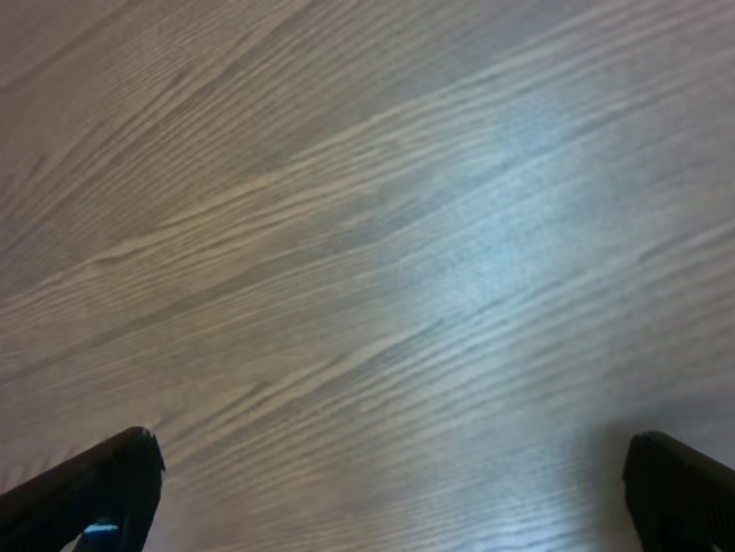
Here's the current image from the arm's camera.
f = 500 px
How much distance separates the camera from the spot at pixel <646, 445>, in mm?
Around 87mm.
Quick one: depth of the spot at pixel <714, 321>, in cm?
Around 30.1cm.
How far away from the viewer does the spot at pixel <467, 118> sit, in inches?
Around 14.1in.
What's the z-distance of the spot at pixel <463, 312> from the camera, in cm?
Around 35.8cm.
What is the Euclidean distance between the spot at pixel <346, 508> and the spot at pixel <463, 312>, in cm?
Around 17.9cm.
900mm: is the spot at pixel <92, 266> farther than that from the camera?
No.
